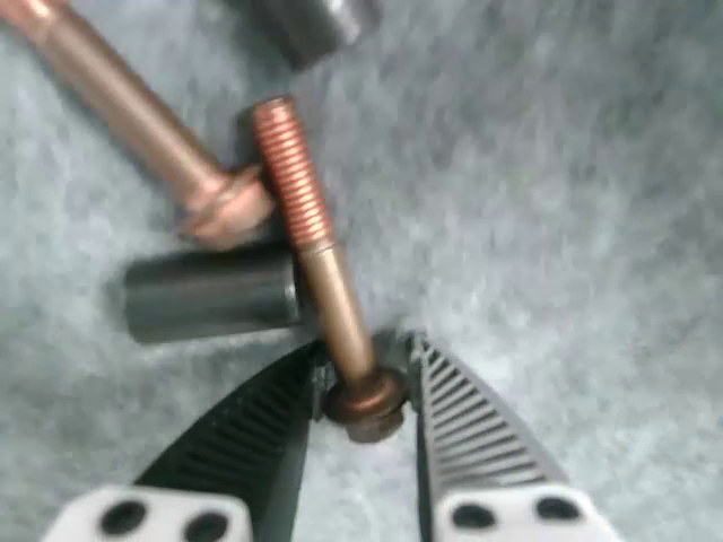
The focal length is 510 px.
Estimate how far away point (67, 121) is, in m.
0.096
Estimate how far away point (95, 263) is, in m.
0.110
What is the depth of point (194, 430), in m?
0.094
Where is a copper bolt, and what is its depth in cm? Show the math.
Position in the image: (365, 401)
Opposite edges: (288, 97), (374, 439)
Size in the image = √((374 − 288)² + (439 − 97)²) = 353 px
Physical size ≈ 7.2 cm
Distance from the camera = focal length × physical size / size in the image = 510 × 7.2 / 353 = 10.4 cm
